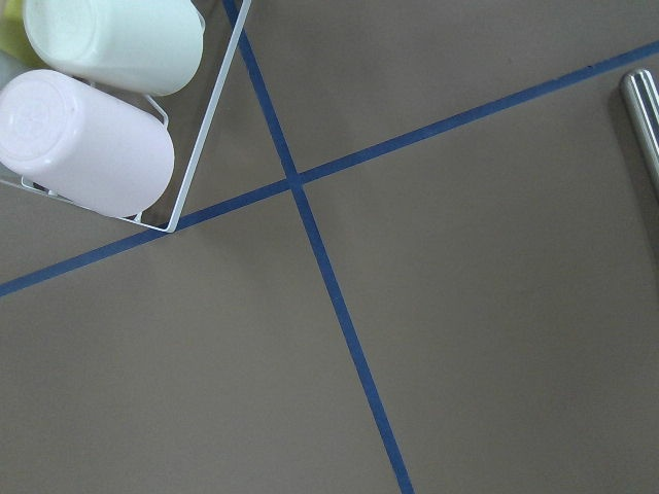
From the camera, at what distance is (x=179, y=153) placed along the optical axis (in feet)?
1.34

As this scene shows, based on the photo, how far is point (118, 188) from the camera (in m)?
0.29

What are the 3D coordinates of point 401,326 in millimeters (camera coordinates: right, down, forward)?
(58, 63, 393)

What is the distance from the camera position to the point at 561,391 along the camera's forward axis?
0.38m

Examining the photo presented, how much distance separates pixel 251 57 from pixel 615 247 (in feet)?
1.12

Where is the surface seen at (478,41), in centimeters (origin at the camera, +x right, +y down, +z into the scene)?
(12.5, -17.6, 40.4)

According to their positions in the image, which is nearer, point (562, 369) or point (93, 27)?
point (93, 27)

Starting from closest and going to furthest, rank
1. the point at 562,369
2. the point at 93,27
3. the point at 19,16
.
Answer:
the point at 93,27 → the point at 19,16 → the point at 562,369

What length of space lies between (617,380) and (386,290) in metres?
0.20

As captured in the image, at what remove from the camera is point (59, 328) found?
40.4 cm

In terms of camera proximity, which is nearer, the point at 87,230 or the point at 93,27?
the point at 93,27

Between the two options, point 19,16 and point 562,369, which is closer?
point 19,16

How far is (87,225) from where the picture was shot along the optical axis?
1.341 ft

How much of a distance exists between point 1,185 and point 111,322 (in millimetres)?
156

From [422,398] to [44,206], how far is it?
0.36 m

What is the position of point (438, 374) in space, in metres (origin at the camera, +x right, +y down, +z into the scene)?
(0.088, 0.101, 0.389)

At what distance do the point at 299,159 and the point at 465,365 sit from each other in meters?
0.22

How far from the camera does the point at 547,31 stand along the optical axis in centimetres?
40.2

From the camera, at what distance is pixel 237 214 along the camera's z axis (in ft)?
1.33

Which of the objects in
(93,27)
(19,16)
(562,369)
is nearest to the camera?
(93,27)

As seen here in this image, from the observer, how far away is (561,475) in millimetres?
381

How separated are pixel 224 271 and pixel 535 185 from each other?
26.7 centimetres

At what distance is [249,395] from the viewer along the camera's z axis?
395 mm
